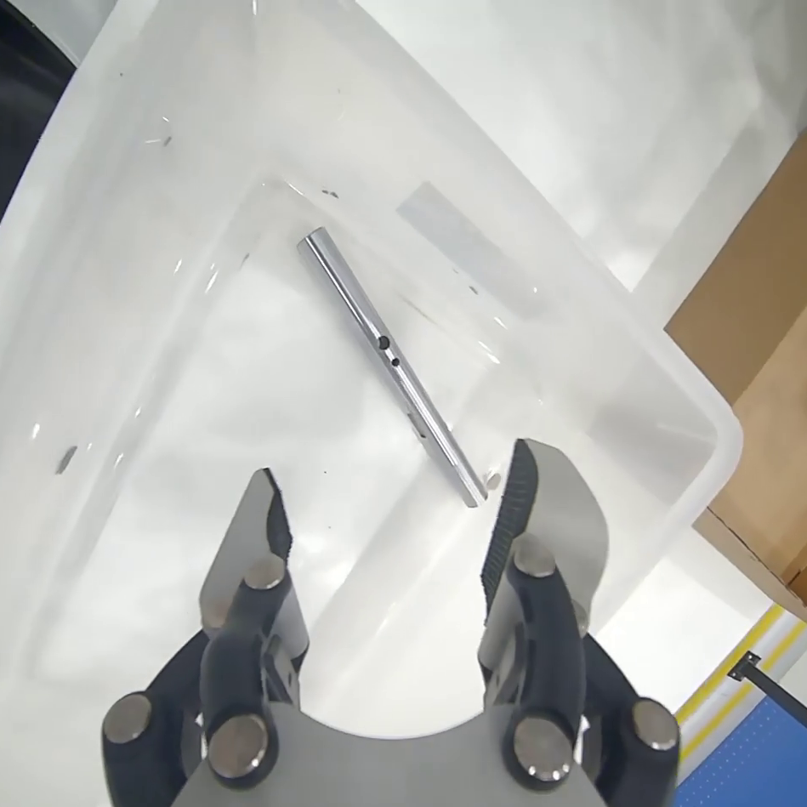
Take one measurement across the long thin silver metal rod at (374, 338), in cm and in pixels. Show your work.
Actual size ~ 16.3 cm
Edges: (308, 235), (480, 502)
Apparent size = sqrt((480 - 308)**2 + (502 - 235)**2) = 318 px
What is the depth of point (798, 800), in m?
1.310
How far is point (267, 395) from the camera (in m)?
0.195
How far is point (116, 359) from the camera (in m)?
0.171
